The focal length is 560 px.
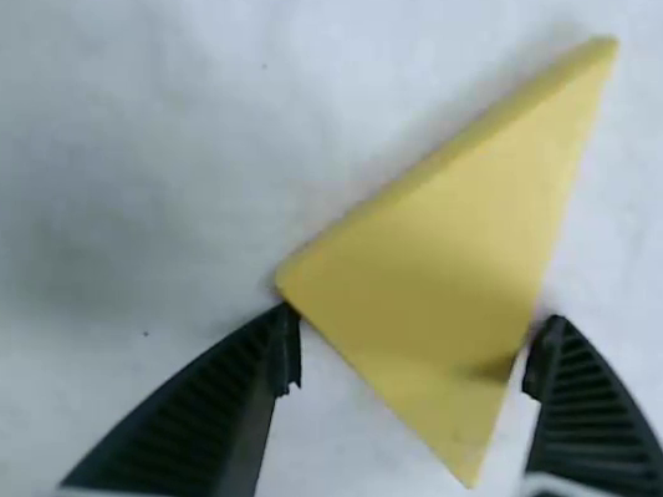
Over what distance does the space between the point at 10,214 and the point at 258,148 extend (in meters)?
0.052

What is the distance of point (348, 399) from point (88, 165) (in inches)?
2.89

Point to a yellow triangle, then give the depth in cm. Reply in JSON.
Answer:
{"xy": [455, 272], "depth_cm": 10.9}

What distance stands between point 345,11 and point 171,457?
0.076 metres

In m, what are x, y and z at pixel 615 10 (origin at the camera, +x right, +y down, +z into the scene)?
(0.045, -0.038, 0.091)

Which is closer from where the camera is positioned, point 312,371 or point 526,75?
point 526,75

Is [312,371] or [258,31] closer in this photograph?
[258,31]

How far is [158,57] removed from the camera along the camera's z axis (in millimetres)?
96

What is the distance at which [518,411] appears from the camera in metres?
0.126

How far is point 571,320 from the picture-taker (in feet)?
0.376

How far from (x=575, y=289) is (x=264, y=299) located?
62mm

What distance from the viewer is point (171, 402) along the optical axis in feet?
0.315

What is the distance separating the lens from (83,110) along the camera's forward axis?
0.331 ft

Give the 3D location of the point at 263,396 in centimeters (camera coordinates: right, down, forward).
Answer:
(-1.3, 2.8, 10.6)

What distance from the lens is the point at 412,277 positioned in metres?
0.110

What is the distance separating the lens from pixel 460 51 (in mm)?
94

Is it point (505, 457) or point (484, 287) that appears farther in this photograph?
point (505, 457)

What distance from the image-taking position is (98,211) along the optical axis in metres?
0.110
